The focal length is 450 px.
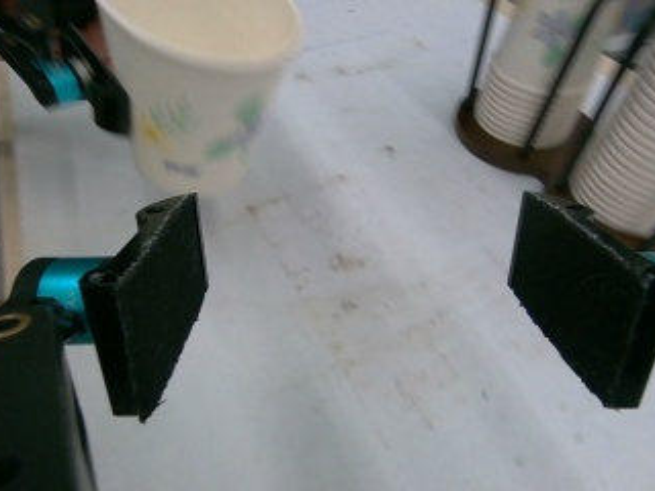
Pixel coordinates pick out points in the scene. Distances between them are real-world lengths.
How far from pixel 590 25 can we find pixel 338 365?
241 millimetres

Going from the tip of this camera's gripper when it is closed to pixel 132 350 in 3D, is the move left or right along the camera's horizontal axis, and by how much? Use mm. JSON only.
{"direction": "left", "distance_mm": 40}

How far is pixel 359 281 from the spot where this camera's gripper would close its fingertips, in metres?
0.15

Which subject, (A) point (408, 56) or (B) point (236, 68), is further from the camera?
(A) point (408, 56)

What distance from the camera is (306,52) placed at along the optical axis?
437 mm

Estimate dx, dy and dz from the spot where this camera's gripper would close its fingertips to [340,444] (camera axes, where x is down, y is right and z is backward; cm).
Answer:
(8.5, -0.2, -9.1)

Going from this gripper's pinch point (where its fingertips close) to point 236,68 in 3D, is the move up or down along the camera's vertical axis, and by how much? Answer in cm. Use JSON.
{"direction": "up", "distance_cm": 6.6}

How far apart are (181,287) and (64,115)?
345mm

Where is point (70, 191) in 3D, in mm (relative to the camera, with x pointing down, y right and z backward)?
(-38, -178, -305)

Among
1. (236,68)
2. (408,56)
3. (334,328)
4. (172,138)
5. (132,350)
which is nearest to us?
(132,350)

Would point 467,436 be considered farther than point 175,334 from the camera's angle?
Yes

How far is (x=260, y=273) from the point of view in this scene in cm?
26.4

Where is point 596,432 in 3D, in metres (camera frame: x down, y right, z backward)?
(0.088, 0.127, -0.210)

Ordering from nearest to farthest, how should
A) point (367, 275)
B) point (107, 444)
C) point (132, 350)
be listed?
point (132, 350), point (107, 444), point (367, 275)

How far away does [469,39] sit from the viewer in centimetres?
46.2

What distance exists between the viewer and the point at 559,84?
281mm

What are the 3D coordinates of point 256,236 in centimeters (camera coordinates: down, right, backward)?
(-0.6, -4.5, -28.3)

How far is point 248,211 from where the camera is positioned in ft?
0.97

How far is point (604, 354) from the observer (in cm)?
7.9

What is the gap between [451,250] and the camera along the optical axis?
27.9cm

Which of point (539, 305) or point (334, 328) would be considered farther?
point (334, 328)

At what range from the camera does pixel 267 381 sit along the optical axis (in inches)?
8.75

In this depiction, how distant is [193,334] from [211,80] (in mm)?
139

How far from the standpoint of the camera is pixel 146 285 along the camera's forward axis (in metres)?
0.08

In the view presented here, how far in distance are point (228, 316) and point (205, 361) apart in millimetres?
28

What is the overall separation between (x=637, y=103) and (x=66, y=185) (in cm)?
35.7

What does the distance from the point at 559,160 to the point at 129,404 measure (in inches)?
12.97
